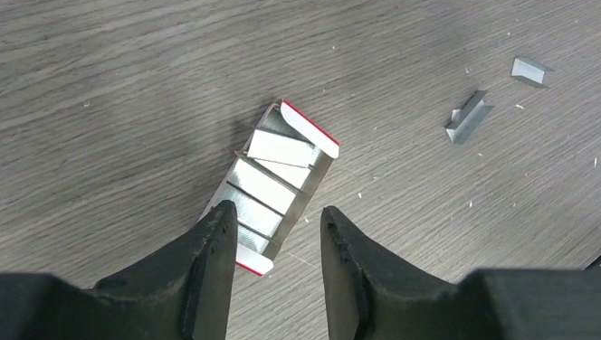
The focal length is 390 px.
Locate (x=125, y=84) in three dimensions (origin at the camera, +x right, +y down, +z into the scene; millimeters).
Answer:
(-67, -33, 145)

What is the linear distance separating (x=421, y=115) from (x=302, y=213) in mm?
92

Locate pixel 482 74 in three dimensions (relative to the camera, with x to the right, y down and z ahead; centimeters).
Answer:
(11.4, -6.0, 24.9)

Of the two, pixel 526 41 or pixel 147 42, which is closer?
pixel 147 42

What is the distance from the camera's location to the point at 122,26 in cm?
14.1

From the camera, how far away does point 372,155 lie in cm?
21.3

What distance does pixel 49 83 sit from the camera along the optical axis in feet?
0.434

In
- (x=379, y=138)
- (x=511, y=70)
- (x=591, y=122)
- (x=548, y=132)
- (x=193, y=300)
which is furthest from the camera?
(x=591, y=122)

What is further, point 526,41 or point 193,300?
point 526,41

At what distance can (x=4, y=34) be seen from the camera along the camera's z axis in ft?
0.405

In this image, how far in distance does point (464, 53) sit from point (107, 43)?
0.197 m

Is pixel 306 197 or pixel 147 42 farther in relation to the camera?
pixel 306 197

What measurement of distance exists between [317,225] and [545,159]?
0.205 metres

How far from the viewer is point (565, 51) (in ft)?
0.952

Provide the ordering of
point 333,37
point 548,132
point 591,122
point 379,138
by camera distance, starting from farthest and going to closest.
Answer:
point 591,122 > point 548,132 > point 379,138 > point 333,37

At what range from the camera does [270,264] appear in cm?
17.4

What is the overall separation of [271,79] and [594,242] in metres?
0.354

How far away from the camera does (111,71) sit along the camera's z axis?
0.466 feet

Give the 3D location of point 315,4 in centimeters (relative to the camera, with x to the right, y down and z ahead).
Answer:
(0.7, -7.7, 18.1)

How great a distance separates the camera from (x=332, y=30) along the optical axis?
0.188m

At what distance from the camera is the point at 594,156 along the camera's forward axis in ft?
1.110

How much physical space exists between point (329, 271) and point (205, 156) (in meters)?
0.078

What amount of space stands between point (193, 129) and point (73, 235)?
0.061 metres
